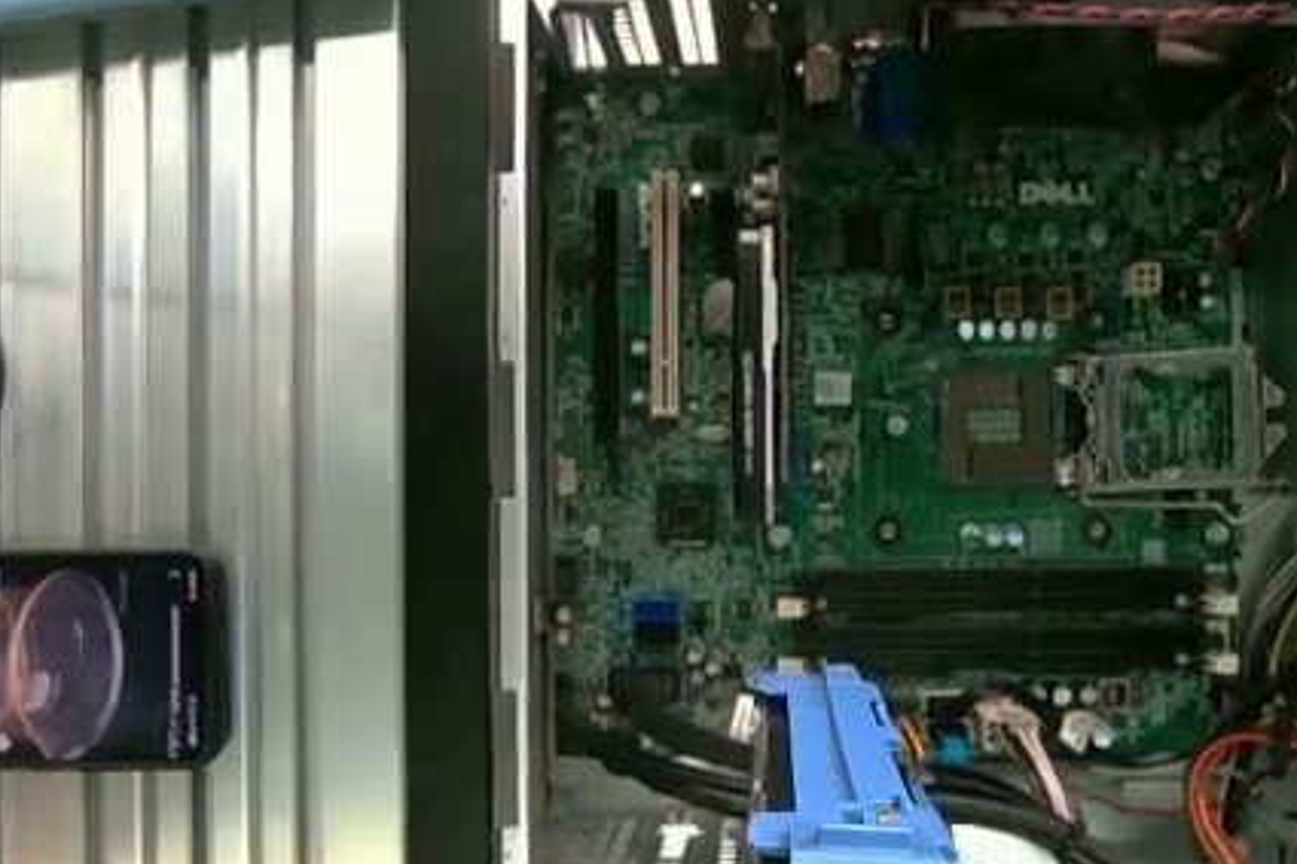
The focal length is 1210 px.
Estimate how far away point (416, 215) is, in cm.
27.5
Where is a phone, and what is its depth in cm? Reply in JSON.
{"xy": [56, 660], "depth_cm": 43.4}
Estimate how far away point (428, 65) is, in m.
0.277
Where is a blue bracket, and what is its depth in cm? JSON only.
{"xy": [856, 847], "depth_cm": 14.4}
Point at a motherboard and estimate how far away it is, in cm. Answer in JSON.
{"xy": [904, 410], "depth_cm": 43.2}
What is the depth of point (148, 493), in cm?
44.7
